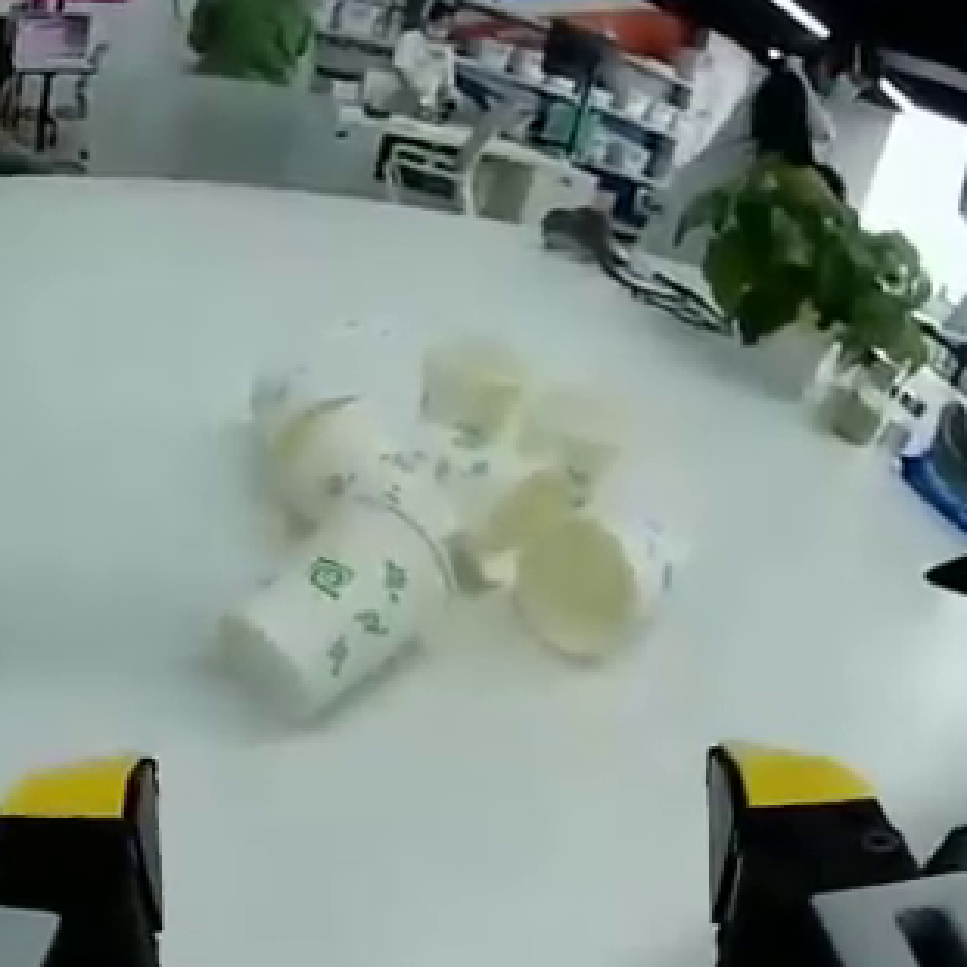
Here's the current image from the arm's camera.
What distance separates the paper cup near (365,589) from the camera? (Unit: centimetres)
25.6

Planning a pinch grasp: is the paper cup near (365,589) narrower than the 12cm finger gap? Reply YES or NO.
YES.

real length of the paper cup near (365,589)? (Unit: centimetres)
9.7

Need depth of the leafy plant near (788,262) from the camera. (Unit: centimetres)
69.5

